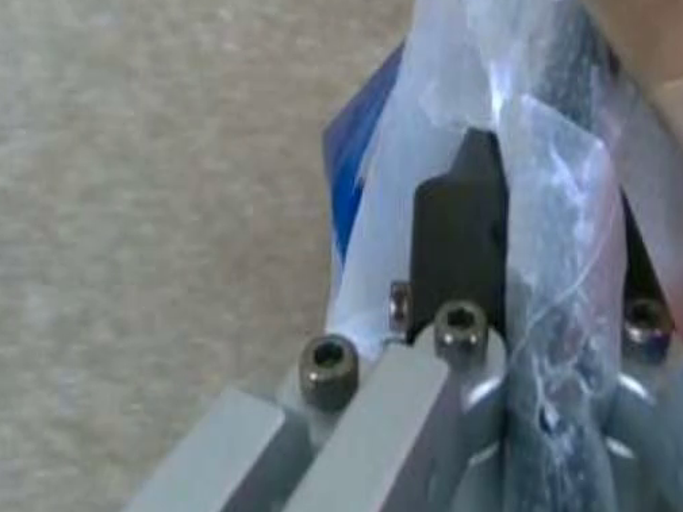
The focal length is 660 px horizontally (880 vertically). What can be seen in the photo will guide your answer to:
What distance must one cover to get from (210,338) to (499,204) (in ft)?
1.05

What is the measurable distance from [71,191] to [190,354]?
0.332 feet

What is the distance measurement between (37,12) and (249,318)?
19.5 cm

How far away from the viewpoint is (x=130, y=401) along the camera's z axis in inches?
15.78

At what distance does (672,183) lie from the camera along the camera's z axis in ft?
0.35

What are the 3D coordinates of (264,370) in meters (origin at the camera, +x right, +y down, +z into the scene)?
(-0.044, 0.051, 0.417)

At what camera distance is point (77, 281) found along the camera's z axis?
0.41 metres

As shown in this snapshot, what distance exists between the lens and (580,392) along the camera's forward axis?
9.8cm

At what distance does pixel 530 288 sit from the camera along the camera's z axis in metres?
0.10

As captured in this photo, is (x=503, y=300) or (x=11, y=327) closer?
(x=503, y=300)

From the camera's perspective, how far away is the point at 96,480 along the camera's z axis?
39.1 cm

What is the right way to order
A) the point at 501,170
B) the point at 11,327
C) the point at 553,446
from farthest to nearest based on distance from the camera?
the point at 11,327, the point at 501,170, the point at 553,446

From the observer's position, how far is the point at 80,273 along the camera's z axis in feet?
1.34

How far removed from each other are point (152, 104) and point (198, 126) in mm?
29

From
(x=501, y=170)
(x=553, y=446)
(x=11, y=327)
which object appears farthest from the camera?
(x=11, y=327)

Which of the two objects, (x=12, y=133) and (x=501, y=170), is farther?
(x=12, y=133)

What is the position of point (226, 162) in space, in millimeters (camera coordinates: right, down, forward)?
(-72, -46, 437)

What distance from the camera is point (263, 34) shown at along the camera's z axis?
1.505ft

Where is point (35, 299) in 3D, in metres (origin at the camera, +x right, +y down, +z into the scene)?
(-0.168, 0.017, 0.402)

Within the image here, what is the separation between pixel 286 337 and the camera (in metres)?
0.42

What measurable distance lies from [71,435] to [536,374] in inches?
13.62

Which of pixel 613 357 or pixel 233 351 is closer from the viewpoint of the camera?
pixel 613 357

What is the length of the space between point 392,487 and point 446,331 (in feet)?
0.09
